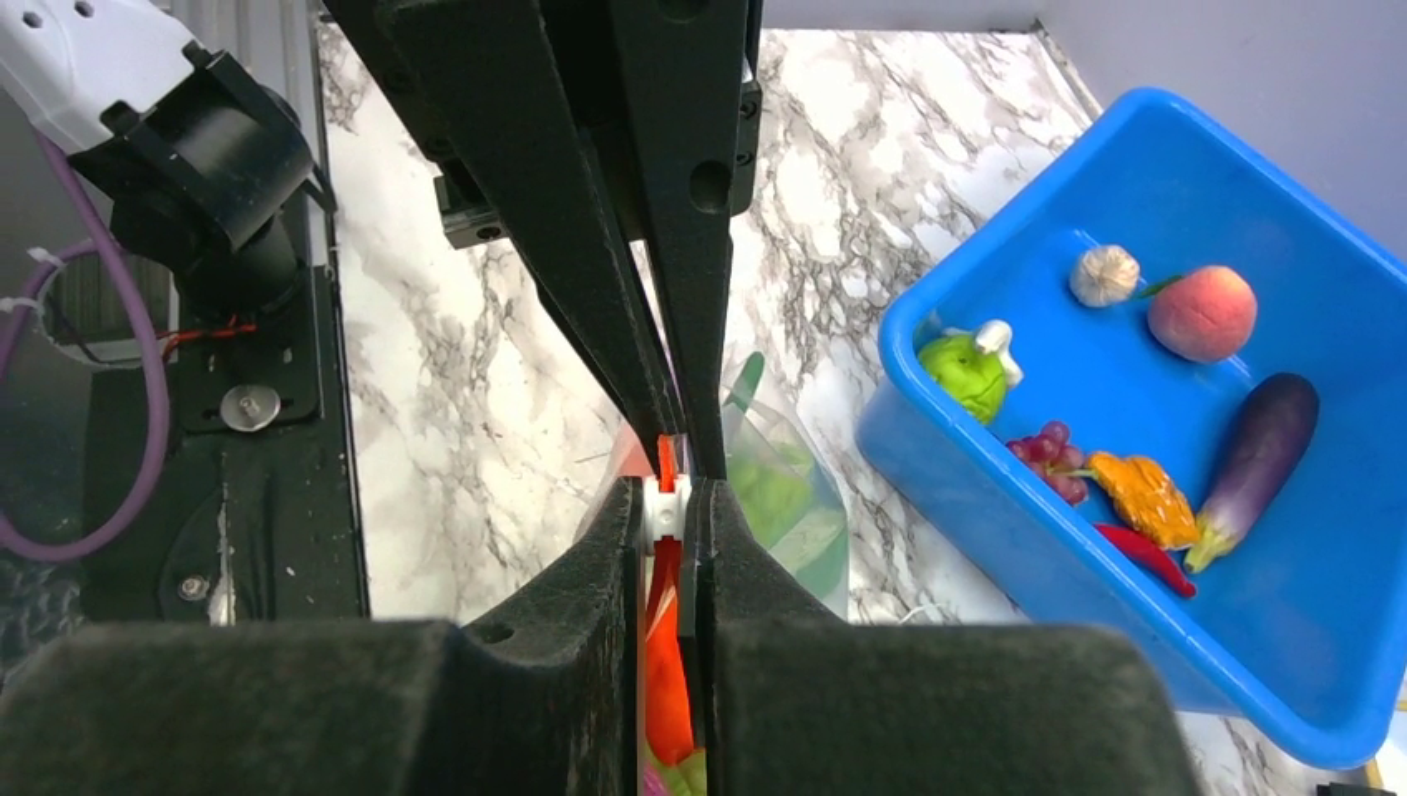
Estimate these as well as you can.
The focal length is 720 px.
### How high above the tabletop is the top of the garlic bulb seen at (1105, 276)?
5.3 cm

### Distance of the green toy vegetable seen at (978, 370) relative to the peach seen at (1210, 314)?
23.5 cm

